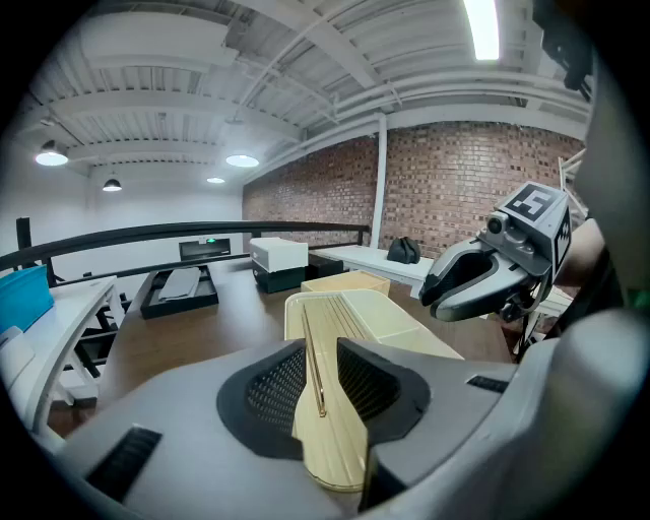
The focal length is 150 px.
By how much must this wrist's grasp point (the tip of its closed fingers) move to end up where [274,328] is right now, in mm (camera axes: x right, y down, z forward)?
(-122, 110, 214)

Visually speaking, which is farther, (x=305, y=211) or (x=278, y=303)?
(x=305, y=211)

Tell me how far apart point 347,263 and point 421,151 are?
1.533 meters

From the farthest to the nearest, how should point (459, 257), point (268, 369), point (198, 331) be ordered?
1. point (198, 331)
2. point (459, 257)
3. point (268, 369)

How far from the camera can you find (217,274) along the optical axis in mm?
588

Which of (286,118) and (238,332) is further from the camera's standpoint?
(286,118)

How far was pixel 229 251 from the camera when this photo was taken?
4.542 m

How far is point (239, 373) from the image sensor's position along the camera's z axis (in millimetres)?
53

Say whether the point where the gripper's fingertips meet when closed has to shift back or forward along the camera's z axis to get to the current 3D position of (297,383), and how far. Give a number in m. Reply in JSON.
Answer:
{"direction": "back", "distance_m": 0.026}

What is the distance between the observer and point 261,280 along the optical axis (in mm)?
516

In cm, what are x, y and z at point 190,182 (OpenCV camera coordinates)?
(-366.3, -206.0, 313.9)

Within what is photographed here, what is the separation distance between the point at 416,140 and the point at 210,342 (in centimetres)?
223.0

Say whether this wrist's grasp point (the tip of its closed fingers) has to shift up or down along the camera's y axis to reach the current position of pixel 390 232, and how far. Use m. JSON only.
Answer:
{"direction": "up", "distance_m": 0.355}

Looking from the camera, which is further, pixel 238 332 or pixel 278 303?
pixel 278 303

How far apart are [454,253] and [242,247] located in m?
5.581

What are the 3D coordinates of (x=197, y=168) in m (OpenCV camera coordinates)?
(-3.507, -2.476, 3.149)

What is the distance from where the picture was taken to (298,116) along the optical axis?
6.686 ft

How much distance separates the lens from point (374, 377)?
0.065m

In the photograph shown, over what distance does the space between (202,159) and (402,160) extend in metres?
4.594

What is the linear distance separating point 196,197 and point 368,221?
4550mm

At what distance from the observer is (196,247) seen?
3722 millimetres

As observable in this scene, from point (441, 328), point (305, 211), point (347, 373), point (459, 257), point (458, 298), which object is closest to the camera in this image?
point (347, 373)

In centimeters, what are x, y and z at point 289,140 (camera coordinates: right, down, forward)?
(-64.6, -218.9, 242.4)

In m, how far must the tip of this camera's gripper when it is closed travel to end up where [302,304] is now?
0.087

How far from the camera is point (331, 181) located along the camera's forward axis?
7.392 feet

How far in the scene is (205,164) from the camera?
3.264 m

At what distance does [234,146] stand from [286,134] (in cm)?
162.1
